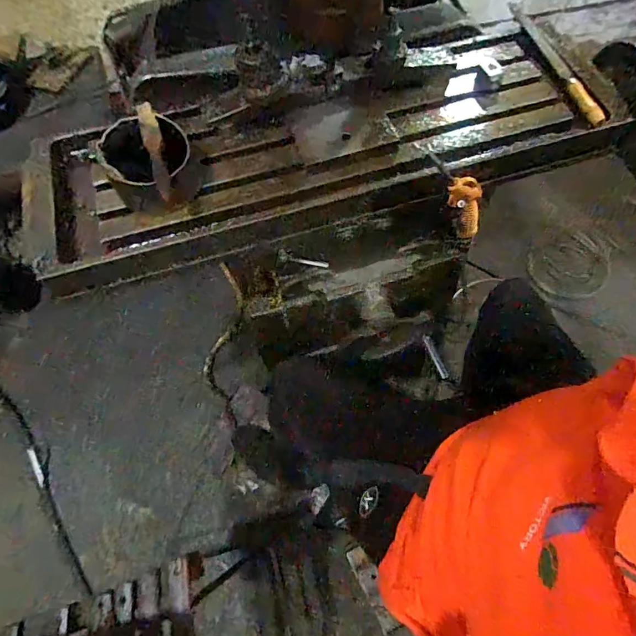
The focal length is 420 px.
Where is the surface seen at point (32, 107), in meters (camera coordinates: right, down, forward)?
(-0.826, -0.609, 1.315)

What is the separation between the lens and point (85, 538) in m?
1.165

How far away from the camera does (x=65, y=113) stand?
136.4 cm

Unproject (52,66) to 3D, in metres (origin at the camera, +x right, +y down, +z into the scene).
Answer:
(-0.780, -0.742, 1.338)

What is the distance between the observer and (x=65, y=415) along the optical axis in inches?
52.54

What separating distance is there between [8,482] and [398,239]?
55.84 inches

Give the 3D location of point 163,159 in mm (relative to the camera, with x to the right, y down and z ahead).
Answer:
(-187, -192, 539)

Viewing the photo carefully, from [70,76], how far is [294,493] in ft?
4.567

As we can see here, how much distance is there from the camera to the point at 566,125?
58.0cm

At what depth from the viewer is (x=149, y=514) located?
1.212 metres

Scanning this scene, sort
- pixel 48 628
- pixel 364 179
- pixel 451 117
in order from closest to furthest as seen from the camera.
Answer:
1. pixel 364 179
2. pixel 451 117
3. pixel 48 628

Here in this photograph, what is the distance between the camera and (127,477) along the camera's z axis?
125.8 centimetres

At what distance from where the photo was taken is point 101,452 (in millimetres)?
1277

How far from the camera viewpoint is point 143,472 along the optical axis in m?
1.269

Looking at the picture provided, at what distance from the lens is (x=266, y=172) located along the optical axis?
1.865 ft

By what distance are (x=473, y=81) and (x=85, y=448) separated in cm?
134.7

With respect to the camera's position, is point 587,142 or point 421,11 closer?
point 587,142

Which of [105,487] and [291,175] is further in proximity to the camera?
[105,487]

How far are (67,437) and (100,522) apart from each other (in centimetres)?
28.1

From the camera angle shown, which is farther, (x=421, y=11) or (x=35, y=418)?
(x=35, y=418)

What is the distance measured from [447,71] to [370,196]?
227 millimetres

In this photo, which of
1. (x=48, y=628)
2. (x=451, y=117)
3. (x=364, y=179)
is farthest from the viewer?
(x=48, y=628)

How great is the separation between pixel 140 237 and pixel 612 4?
7.945 ft
